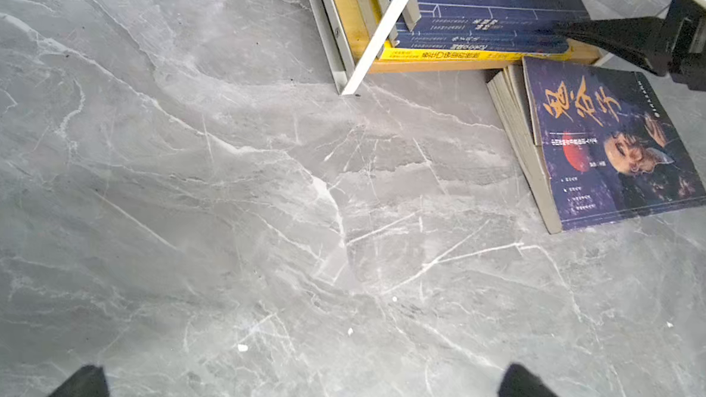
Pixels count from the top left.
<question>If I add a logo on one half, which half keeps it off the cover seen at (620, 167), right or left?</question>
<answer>Left.</answer>
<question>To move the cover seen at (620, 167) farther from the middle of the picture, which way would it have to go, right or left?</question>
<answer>Right.</answer>
